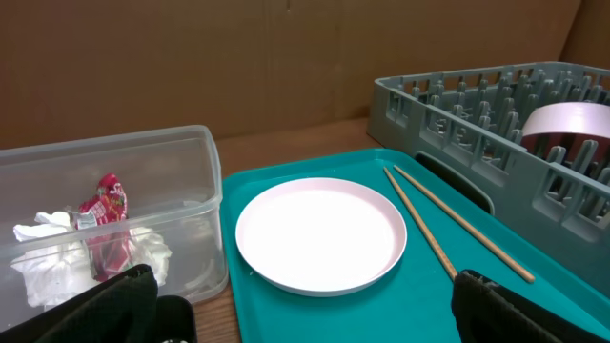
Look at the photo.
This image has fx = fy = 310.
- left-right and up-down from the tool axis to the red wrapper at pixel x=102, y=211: left: 21.9 cm, down: 11.1 cm
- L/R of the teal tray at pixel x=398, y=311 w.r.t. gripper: right
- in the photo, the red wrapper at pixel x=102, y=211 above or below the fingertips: above
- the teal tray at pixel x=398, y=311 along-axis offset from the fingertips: 12.2 cm
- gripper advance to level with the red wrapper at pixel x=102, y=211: 20.7 cm
